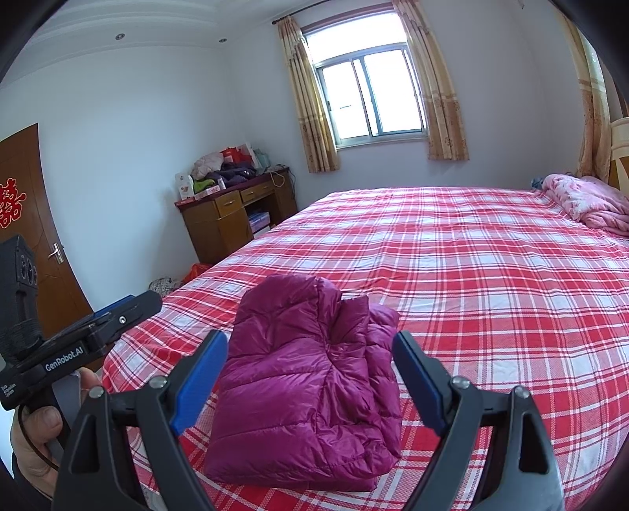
1. How far back from the lens is the spot at column 307, row 344?
27.7 centimetres
2. Does the spot at column 383, row 340 or the spot at column 323, row 425 sit farther from the camera?
the spot at column 383, row 340
3. Where along the depth axis is the spot at column 220, row 280, counting from the camera?
64.0 centimetres
4. Does the gap between the lens and the spot at column 279, row 135 exceed 400 centimetres?
no
5. The spot at column 221, row 278 or the spot at column 130, row 144, farther from camera?
the spot at column 130, row 144
6. Length of the straight line joining the spot at column 279, row 135 and the spot at column 307, row 344?
248.5 centimetres
7. Quick check: how far is the spot at column 323, row 425 from the spot at column 130, row 144?
225.0 centimetres
